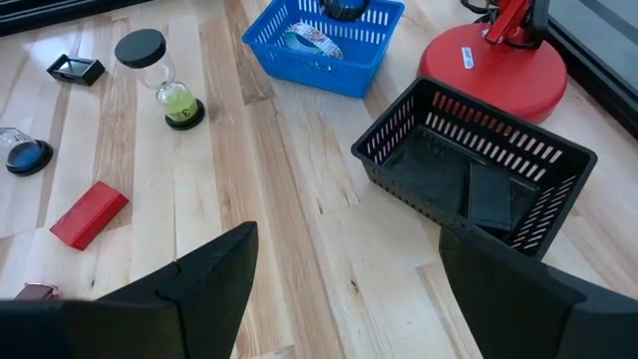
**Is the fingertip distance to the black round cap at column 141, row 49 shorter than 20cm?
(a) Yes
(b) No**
(b)

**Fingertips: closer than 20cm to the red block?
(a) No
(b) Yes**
(a)

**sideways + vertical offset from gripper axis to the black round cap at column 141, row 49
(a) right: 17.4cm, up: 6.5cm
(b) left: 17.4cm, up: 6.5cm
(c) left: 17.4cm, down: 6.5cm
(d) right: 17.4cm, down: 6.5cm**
(b)

